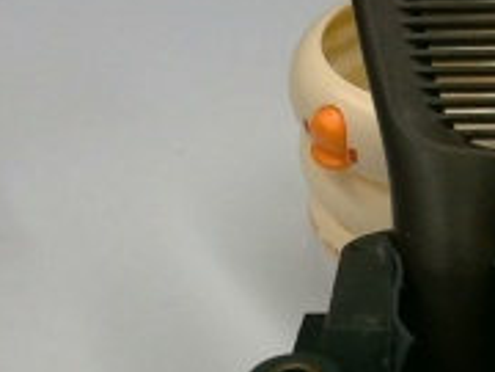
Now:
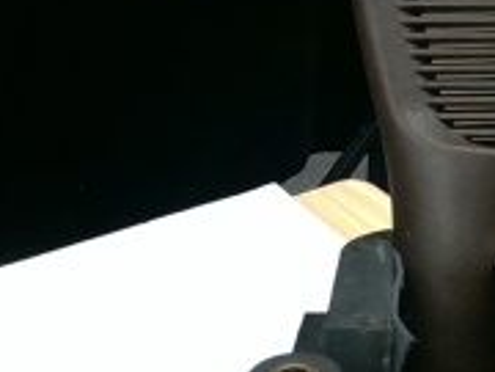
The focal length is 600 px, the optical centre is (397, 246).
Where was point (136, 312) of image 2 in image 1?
[168, 3]
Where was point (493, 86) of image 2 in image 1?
moved
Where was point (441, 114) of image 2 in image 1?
moved
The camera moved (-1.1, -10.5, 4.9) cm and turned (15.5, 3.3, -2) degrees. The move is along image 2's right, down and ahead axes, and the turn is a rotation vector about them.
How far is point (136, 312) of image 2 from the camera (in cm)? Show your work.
Match in image 1: (168, 3)
Lens distortion: small
Corrected for the turn = (168, 3) rotated by (-15.5, -3.3, 2) degrees = (151, 166)
Shift in y = 166 - 312 = -146 px
Pixels from centre = 166 - 246 = -80 px
Depth = (focal length × move down - pixels from centre × move ahead) / shift = (600 × (-10.5) - (-80) × 4.9) / (-146) = (-6300 - (-392)) / (-146) = -5908 / (-146) = 40.5 cm
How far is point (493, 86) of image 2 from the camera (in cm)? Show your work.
Match in image 1: it moved, so can't triangulate
Estimated depth ≈ 9.0 cm
